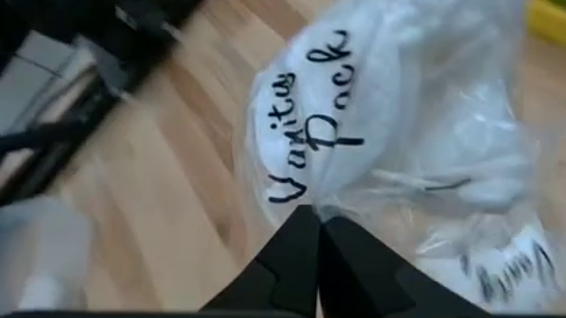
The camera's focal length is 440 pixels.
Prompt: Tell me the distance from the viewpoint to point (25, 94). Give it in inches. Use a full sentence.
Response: As far as I can tell, point (25, 94) is 36.6 inches from the camera.

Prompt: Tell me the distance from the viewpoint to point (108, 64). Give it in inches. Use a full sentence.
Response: As far as I can tell, point (108, 64) is 23.5 inches from the camera.

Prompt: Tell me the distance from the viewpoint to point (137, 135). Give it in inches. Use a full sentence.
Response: As far as I can tell, point (137, 135) is 21.6 inches from the camera.

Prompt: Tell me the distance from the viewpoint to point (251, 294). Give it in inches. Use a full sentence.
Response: As far as I can tell, point (251, 294) is 2.5 inches from the camera.

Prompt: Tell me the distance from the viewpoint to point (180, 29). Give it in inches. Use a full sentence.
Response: As far as I can tell, point (180, 29) is 22.9 inches from the camera.

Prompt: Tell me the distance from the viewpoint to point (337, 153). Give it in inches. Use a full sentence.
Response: As far as I can tell, point (337, 153) is 4.3 inches from the camera.

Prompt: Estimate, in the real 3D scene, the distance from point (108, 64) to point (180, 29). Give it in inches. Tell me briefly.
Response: Point (108, 64) and point (180, 29) are 4.4 inches apart.

